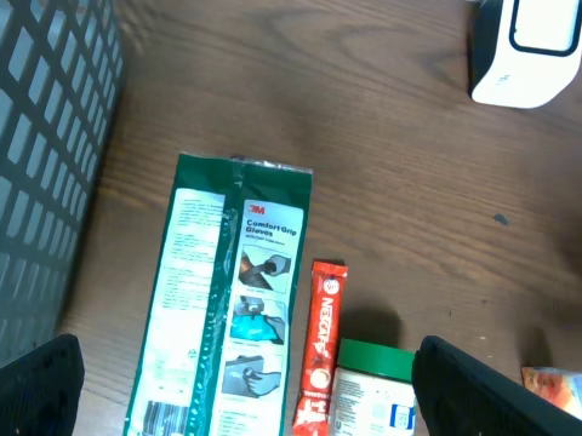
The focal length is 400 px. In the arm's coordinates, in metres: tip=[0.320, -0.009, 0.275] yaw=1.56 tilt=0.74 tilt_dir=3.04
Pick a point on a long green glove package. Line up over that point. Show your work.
Long green glove package: at (211, 379)
Where the gripper would land: (219, 338)
Gap right in the picture ≈ -0.007 m
Gap up in the picture ≈ -0.034 m
Picture right, in the arm's axes = (cos(yaw), sin(yaw)) = (cos(1.56), sin(1.56)) = (0.011, 1.000)
Picture up, in the arm's axes = (-sin(yaw), cos(yaw)) = (-1.000, 0.011)
Move = gap right × picture right + gap up × picture up = -0.007 × (0.011, 1.000) + (-0.034) × (-1.000, 0.011) = (0.034, -0.007) m
Target = tip + move = (0.320, -0.009) + (0.034, -0.007) = (0.354, -0.016) m
Length of the move = √(0.034² + (-0.007)²) = 0.035 m
Lined up before the move (within 0.02 m)? 0.035 ≥ 0.02, so no
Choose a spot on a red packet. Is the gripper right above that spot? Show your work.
Red packet: at (330, 274)
Where the gripper would land: (219, 338)
Gap right in the picture ≈ 0.105 m
Gap up in the picture ≈ 0.060 m
Picture right, in the arm's axes = (cos(yaw), sin(yaw)) = (cos(1.56), sin(1.56)) = (0.011, 1.000)
Picture up, in the arm's axes = (-sin(yaw), cos(yaw)) = (-1.000, 0.011)
Move = gap right × picture right + gap up × picture up = 0.105 × (0.011, 1.000) + 0.060 × (-1.000, 0.011) = (-0.059, 0.106) m
Target = tip + move = (0.320, -0.009) + (-0.059, 0.106) = (0.261, 0.097) m
Length of the move = √((-0.059)² + 0.106²) = 0.121 m
Lined up (within 0.02 m)? 0.121 ≥ 0.02, so no
